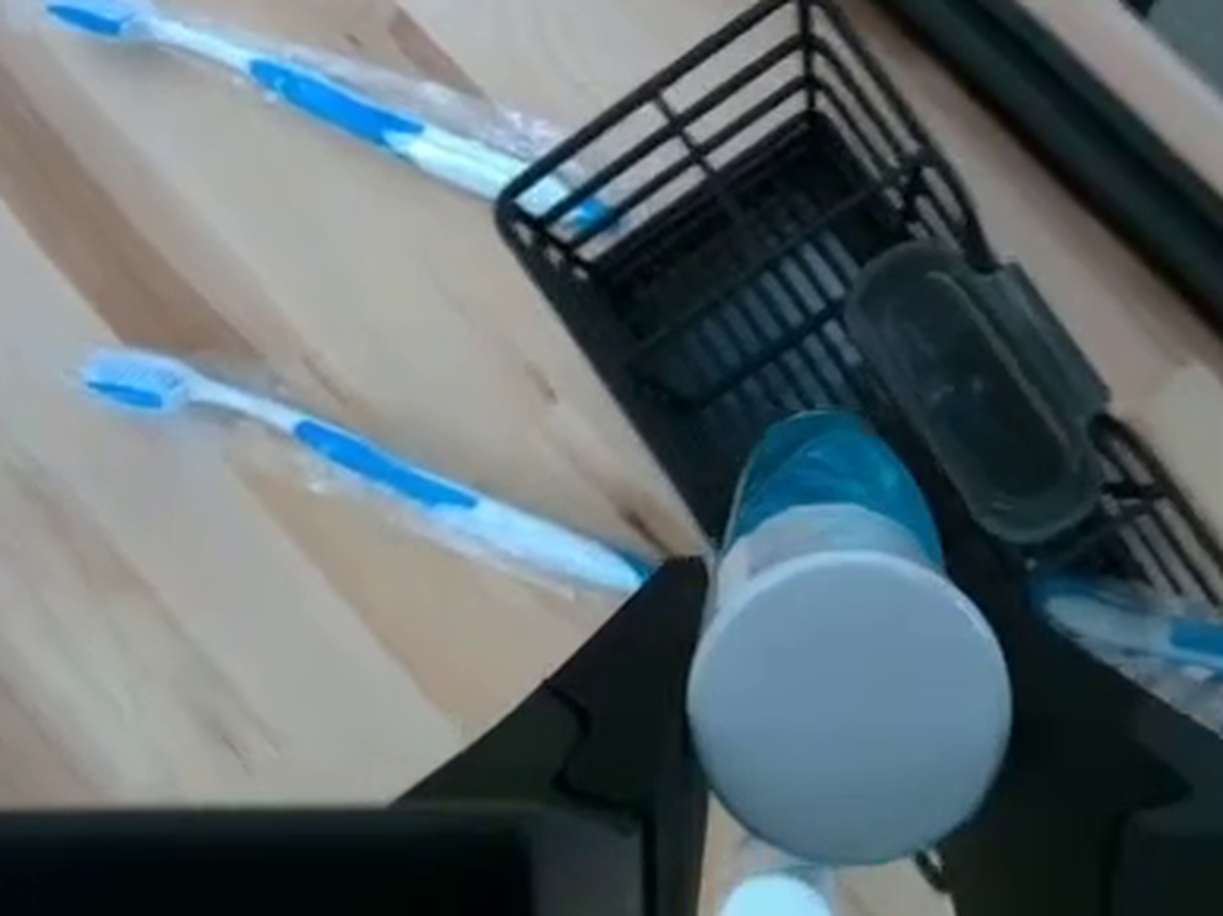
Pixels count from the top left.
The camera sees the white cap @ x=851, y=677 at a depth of 7.1 centimeters.
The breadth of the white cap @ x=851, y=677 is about 2.3 centimeters.
